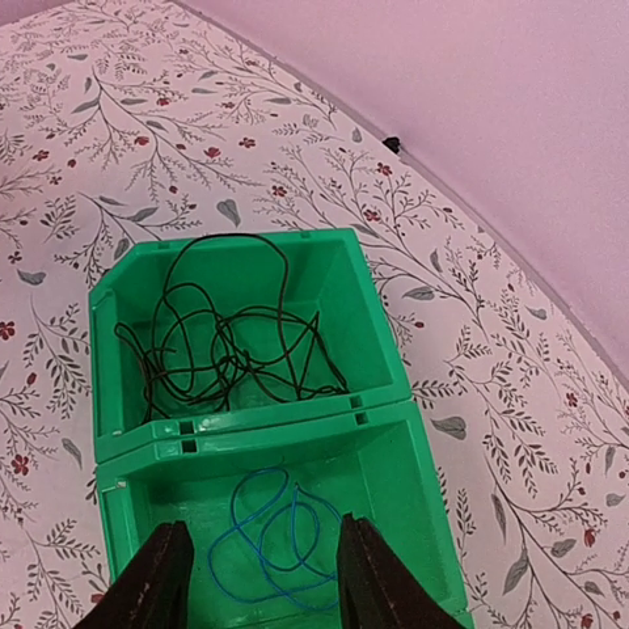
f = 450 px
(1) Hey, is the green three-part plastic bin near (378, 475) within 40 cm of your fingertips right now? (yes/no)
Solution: yes
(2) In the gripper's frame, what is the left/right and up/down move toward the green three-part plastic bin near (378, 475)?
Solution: right: 7.6 cm; down: 11.8 cm
